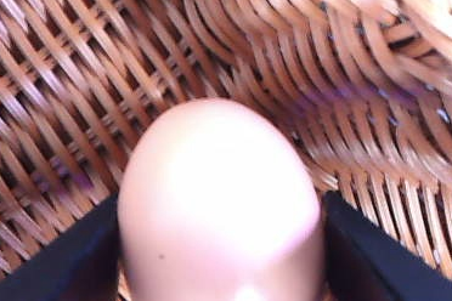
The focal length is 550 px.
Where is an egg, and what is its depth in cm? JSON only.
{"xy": [219, 208], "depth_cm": 9.8}
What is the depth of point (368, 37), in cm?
10.6
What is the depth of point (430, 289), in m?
0.083
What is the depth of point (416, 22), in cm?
9.7
